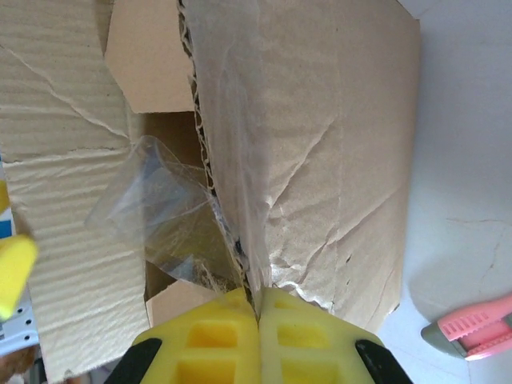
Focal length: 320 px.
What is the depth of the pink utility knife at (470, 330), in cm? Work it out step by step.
Physical span ≈ 3.8 cm
Endpoints: (464, 307), (478, 358)
Apparent span = sqrt((478 - 464)^2 + (358 - 307)^2) = 53 px
Depth = focal length * physical span / apparent span = 320 * 3.8 / 53 = 22.9 cm
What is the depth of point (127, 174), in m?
0.200
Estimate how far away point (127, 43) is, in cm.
16.8
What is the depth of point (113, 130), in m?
0.189
